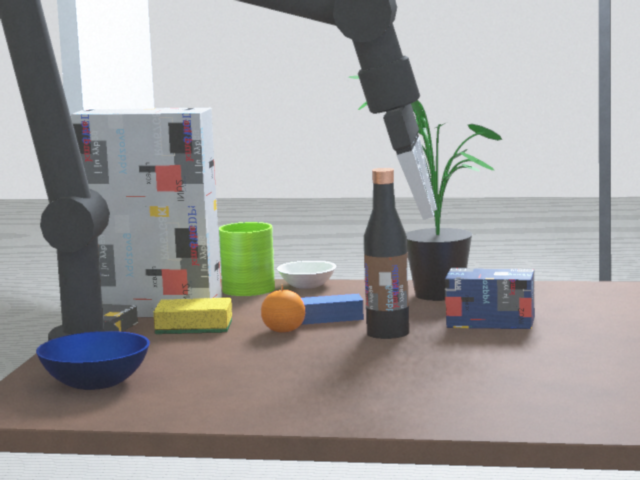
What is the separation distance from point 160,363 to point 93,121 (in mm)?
406

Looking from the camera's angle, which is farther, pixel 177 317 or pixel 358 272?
pixel 358 272

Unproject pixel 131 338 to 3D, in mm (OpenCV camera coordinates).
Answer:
(-247, 129, 2070)

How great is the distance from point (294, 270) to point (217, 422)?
0.70 meters

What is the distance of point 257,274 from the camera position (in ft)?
8.03

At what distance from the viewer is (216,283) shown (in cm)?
234.6

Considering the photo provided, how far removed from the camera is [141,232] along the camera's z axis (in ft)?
7.60

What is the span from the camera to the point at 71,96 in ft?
13.63

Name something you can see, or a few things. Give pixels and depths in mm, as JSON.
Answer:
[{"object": "box", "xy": [153, 202], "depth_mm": 2303}, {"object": "bottle", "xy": [385, 263], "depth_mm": 2154}]

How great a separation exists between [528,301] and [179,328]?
49.2 centimetres

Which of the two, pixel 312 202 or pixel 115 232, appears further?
pixel 312 202

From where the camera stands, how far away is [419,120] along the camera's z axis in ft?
7.65

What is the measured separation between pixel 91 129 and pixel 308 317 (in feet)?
1.37

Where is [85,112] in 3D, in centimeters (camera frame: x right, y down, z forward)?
(-34.3, -18.7, 231.6)

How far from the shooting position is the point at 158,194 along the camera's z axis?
2298mm

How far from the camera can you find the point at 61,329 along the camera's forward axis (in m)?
2.16

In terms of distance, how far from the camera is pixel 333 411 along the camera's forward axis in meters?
1.87

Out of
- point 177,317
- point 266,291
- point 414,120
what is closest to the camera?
point 414,120
